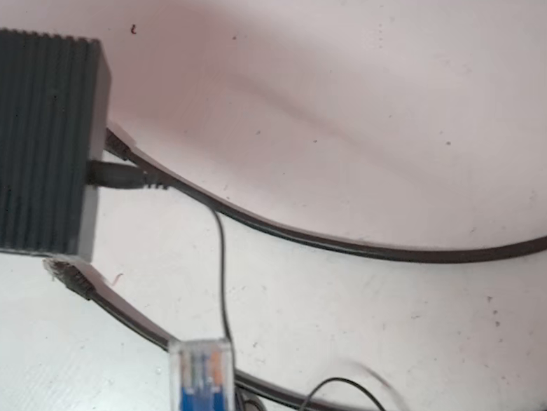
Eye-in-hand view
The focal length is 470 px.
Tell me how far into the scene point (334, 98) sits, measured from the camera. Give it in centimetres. About 29.8 cm.
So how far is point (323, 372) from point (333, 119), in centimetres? That's roughly 13.7 cm.
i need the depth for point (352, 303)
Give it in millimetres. Its depth is about 258 mm.
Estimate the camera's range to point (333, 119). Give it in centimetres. Roughly 29.5 cm.
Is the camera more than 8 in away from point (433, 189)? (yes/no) yes
